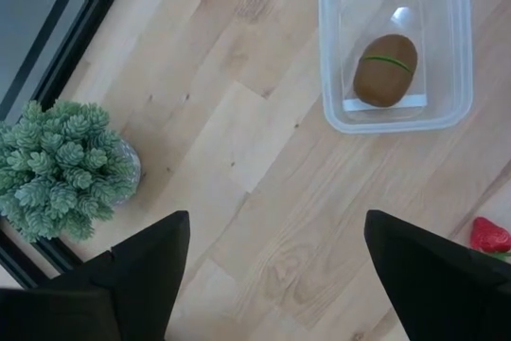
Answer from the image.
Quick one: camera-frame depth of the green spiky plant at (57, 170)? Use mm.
279

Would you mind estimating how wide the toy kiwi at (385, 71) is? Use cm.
4.9

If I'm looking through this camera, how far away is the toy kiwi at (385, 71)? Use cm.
27.2

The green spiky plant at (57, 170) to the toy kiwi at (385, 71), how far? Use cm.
31.1

